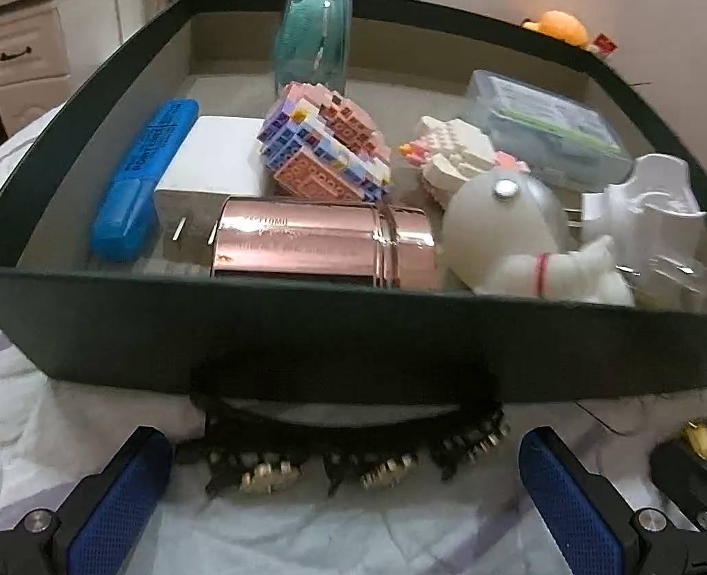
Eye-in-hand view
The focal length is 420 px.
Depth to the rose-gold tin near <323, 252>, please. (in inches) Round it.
4 in, roughly.

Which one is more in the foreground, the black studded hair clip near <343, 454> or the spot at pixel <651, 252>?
That would be the black studded hair clip near <343, 454>.

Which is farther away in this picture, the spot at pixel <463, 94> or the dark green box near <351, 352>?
Probably the spot at pixel <463, 94>.

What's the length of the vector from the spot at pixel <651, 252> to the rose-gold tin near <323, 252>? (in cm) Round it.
About 12 cm.

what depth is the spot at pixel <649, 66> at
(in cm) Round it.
It's roughly 103 cm from the lens.

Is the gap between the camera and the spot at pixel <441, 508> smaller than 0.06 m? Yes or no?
No.

